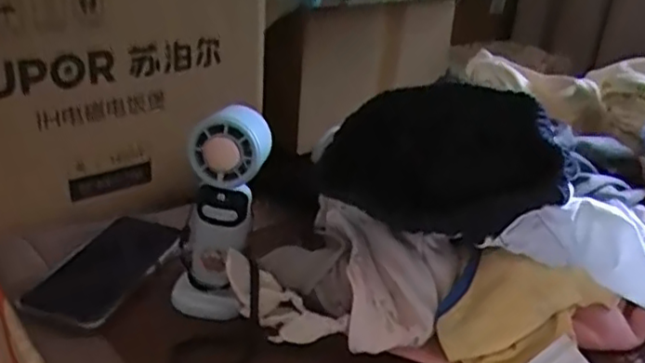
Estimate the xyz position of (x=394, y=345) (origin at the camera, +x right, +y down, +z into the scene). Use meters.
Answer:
(0.055, 0.126, 0.508)

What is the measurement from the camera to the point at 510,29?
4.852ft

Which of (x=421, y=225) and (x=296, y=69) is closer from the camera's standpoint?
(x=421, y=225)

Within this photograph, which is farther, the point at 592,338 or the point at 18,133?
the point at 18,133

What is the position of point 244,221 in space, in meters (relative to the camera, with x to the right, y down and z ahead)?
(-0.066, 0.034, 0.558)

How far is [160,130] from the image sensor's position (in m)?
0.751

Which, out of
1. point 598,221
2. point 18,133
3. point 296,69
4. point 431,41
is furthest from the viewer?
point 431,41

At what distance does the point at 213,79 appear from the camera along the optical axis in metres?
0.766

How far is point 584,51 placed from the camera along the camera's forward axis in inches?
54.43

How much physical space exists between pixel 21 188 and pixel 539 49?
1.038 metres

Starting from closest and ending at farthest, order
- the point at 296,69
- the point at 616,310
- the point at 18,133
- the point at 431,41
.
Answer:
the point at 616,310 → the point at 18,133 → the point at 296,69 → the point at 431,41

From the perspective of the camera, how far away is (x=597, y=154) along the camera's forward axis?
58.0 cm

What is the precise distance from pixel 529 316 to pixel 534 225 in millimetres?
74

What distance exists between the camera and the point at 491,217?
1.597 ft

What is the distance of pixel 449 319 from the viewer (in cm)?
52.8

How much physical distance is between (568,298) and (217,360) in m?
0.278

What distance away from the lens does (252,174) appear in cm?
53.8

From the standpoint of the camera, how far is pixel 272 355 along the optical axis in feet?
1.685

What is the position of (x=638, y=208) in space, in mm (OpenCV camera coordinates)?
(278, 24, 580)

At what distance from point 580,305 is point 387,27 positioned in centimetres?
59.0

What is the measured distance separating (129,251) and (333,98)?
15.39 inches

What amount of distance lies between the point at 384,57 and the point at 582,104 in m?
0.351

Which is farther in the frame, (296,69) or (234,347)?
(296,69)
